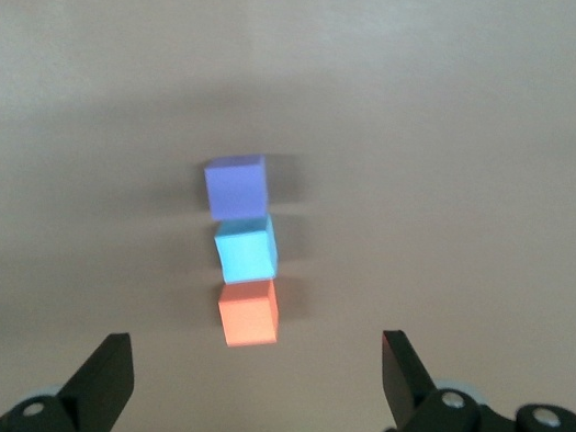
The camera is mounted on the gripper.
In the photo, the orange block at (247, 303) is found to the left of the gripper.
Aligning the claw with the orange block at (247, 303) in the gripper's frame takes 0.033 m left and 0.126 m down.
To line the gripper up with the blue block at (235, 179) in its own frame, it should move 0.042 m left and 0.029 m up.
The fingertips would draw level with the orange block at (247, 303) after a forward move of 0.341 m.
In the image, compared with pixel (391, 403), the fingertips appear higher.
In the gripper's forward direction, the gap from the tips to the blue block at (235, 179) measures 0.311 m.
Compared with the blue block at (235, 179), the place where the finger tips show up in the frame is lower.
